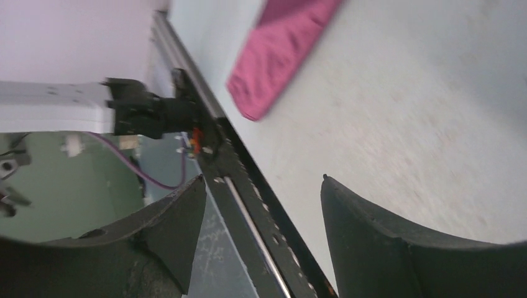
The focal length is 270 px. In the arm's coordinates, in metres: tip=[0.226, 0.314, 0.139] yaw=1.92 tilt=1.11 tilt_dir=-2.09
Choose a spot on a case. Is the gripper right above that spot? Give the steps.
Case: pixel (279, 59)
Going straight down, the gripper lands at: (383, 156)
Offset right in the image ~ -0.106 m
Offset up in the image ~ 0.092 m
Image right, in the arm's axes = (cos(yaw), sin(yaw)) = (cos(1.92), sin(1.92)) = (-0.342, 0.940)
Image up, in the arm's axes = (-sin(yaw), cos(yaw)) = (-0.940, -0.342)
Move = offset right * image right + offset up * image up = -0.106 * (-0.342, 0.940) + 0.092 * (-0.940, -0.342) = (-0.050, -0.131) m
New position = tip + move = (0.226, 0.314) + (-0.050, -0.131) = (0.176, 0.183) m
Distance to move = sqrt((-0.050)**2 + (-0.131)**2) = 0.140 m
Lined up (within 0.02 m)? 0.140 >= 0.02, so no
